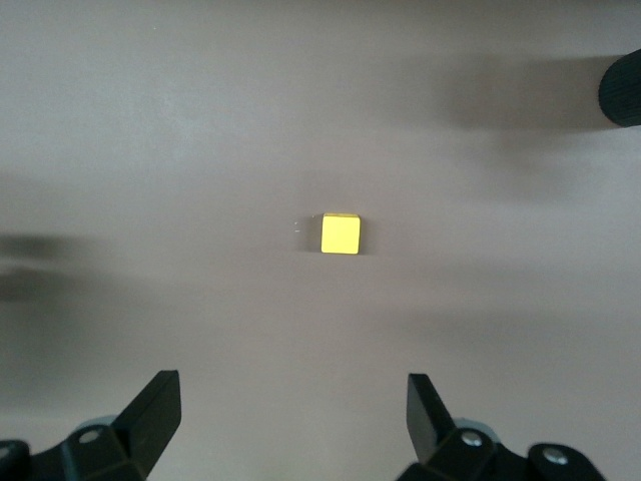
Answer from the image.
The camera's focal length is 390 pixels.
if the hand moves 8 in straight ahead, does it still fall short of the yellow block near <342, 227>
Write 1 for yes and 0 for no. 1
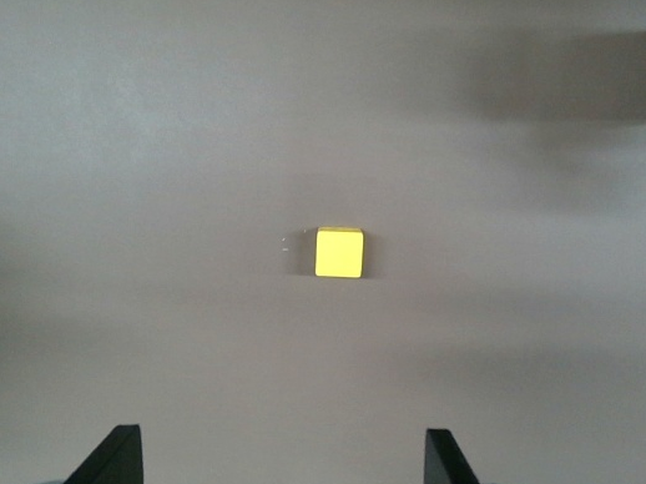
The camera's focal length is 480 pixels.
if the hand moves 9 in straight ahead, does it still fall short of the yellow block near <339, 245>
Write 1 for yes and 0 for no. 1
